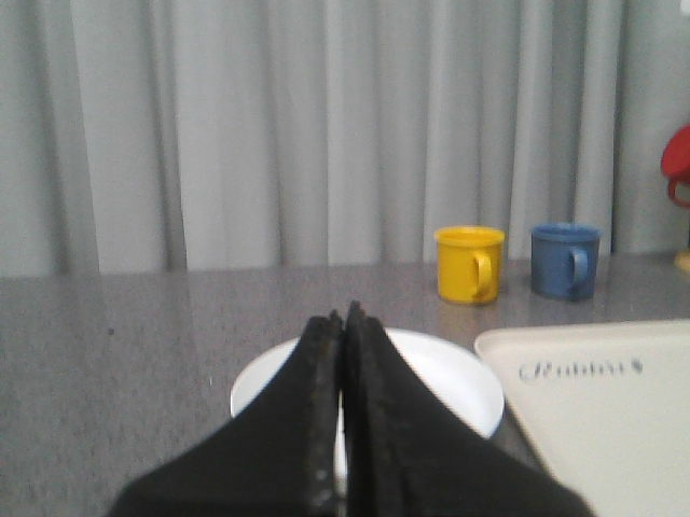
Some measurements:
camera depth of pixel x=584, y=125 = 70.6 centimetres
dist pixel x=533, y=399 to pixel x=292, y=362 = 32.5 centimetres
Euclidean pixel x=516, y=17–pixel x=170, y=237 = 55.4 centimetres
